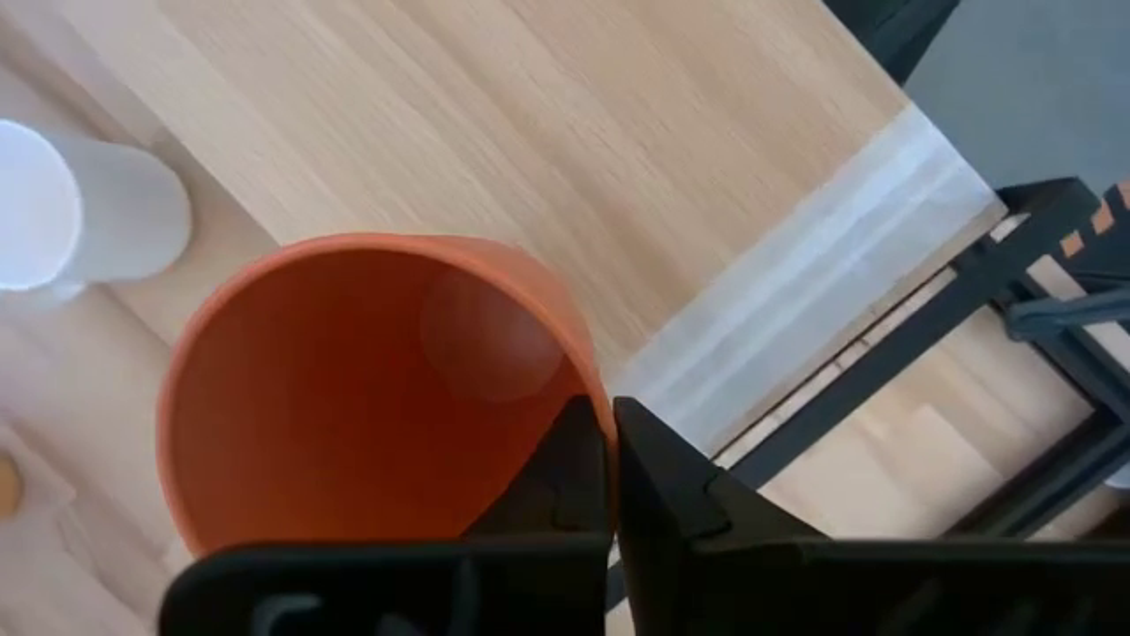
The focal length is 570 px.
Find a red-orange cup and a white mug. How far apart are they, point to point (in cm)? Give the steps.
Red-orange cup: pixel (382, 359), depth ≈ 16.2 cm
White mug: pixel (96, 214), depth ≈ 29.5 cm
Gap in the image plane ≈ 20.3 cm
Depth gap = 29.5 − 16.2 = 13.3 cm
Total distance = √(gap in the image plane² + depth gap²) = √(20.3² + 13.3²) = 24.3 cm
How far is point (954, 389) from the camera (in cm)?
34.0
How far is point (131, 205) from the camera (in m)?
0.31
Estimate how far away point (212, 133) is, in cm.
22.1
